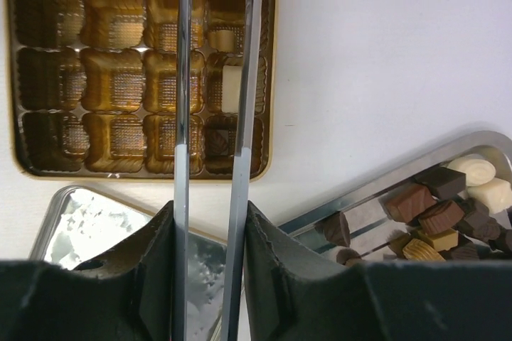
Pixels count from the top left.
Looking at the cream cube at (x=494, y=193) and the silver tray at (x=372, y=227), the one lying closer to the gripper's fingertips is the silver tray.
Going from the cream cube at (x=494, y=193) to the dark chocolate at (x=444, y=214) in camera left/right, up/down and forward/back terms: 4.9 cm to the left, 1.8 cm down and 0.7 cm back.
